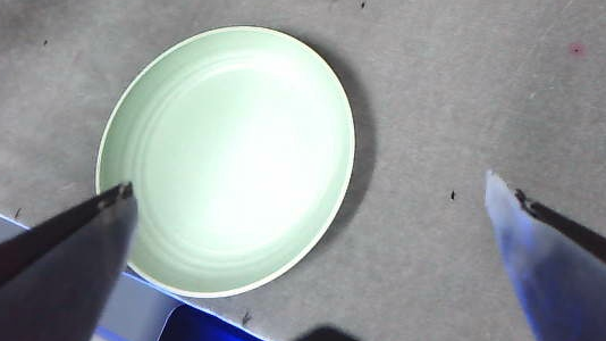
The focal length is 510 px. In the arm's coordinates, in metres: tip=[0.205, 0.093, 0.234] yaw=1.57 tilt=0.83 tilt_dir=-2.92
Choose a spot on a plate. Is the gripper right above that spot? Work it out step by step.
Plate: at (229, 157)
Going straight down, the gripper lands at: (392, 279)
Error right in the picture ≈ -0.117 m
Error up in the picture ≈ 0.087 m
Picture right, in the arm's axes = (cos(yaw), sin(yaw)) = (cos(1.57), sin(1.57)) = (0.001, 1.000)
Picture up, in the arm's axes = (-sin(yaw), cos(yaw)) = (-1.000, 0.001)
Move = error right × picture right + error up × picture up = -0.117 × (0.001, 1.000) + 0.087 × (-1.000, 0.001) = (-0.087, -0.117) m
New position = tip + move = (0.205, 0.093) + (-0.087, -0.117) = (0.118, -0.024) m
Length of the move = √((-0.087)² + (-0.117)²) = 0.146 m
Lined up (within 0.02 m)? 0.146 ≥ 0.02, so no
